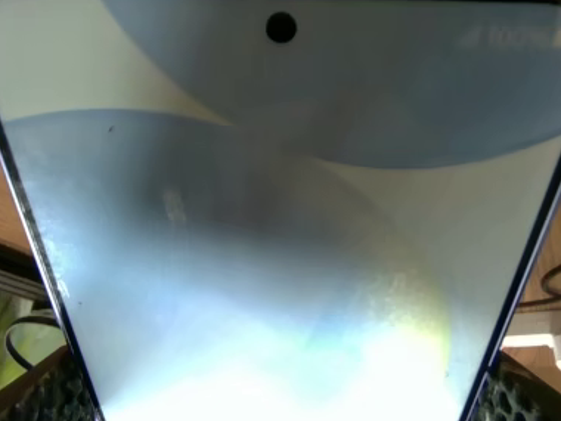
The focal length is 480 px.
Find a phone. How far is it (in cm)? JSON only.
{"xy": [287, 138], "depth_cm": 6.3}
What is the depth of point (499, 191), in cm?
6.6
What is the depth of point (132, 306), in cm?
8.1
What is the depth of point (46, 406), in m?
0.075
